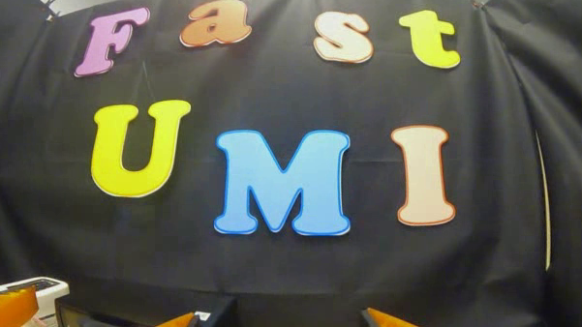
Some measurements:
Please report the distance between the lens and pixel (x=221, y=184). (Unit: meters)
0.754 m
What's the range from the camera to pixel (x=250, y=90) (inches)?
31.9 in
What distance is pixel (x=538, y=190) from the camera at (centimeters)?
71.9 cm
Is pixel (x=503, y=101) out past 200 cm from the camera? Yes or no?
no
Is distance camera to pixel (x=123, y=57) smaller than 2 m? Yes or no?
yes
